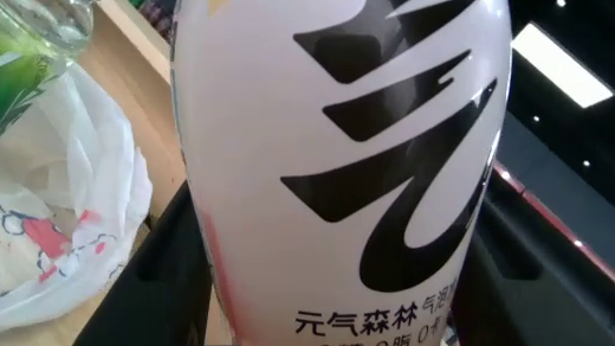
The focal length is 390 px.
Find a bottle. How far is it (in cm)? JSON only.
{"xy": [341, 78], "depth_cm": 5.5}
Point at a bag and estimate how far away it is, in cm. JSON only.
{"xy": [26, 241], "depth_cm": 33.8}
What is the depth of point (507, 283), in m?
0.078
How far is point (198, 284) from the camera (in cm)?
8.2
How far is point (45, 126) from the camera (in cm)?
37.8
